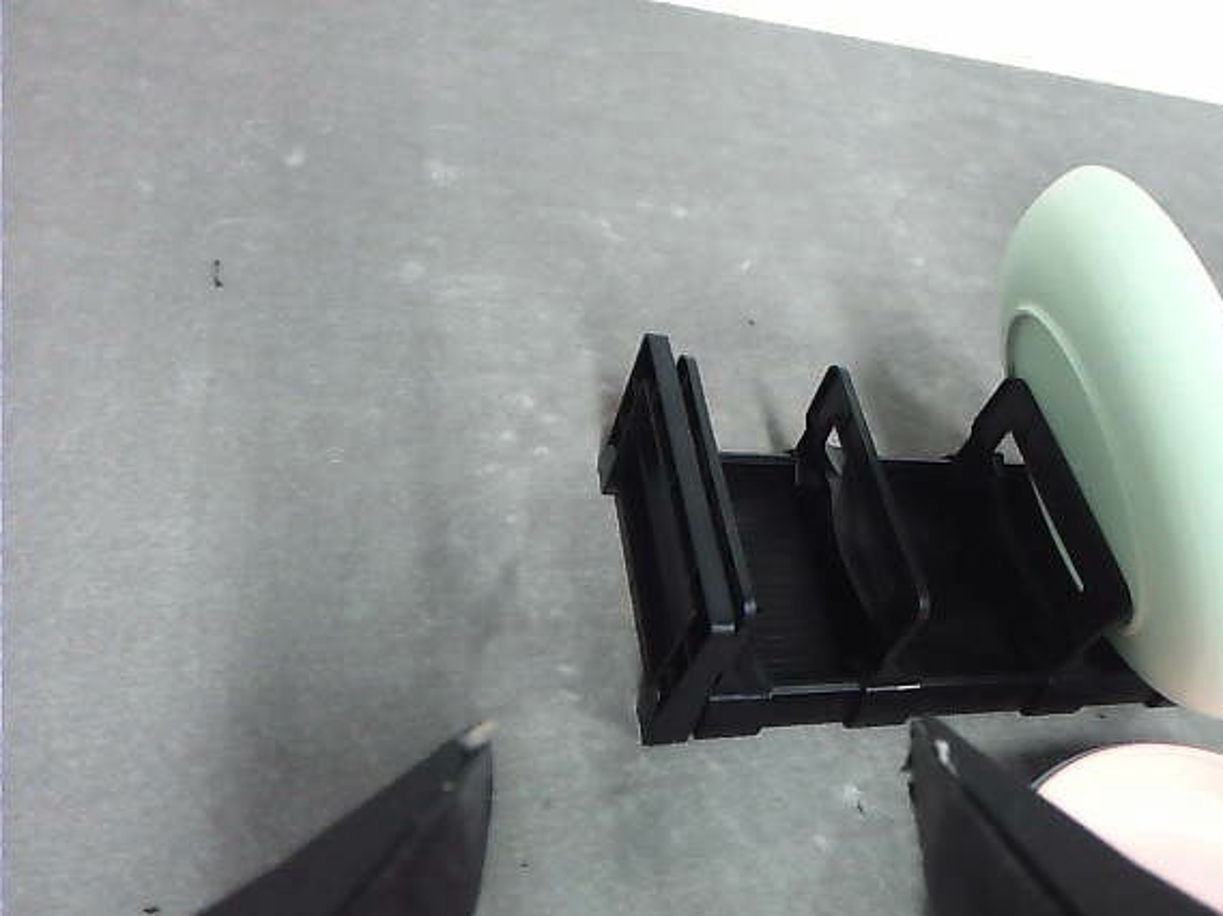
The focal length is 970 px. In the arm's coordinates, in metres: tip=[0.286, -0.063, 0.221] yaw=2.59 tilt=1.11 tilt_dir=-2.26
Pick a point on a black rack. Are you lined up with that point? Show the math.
Black rack: pixel (824, 581)
Spot straight below the gripper: below the image
Gap right in the image ≈ 0.096 m
Gap up in the image ≈ 0.182 m
Image right, in the arm's axes = (cos(yaw), sin(yaw)) = (cos(2.59), sin(2.59)) = (-0.852, 0.524)
Image up, in the arm's axes = (-sin(yaw), cos(yaw)) = (-0.524, -0.852)
Move = gap right * image right + gap up * image up = 0.096 * (-0.852, 0.524) + 0.182 * (-0.524, -0.852) = (-0.177, -0.105) m
New position = tip + move = (0.286, -0.063) + (-0.177, -0.105) = (0.109, -0.168) m
Length of the move = sqrt((-0.177)^2 + (-0.105)^2) = 0.206 m
Lined up (within 0.02 m)? 0.206 >= 0.02, so no
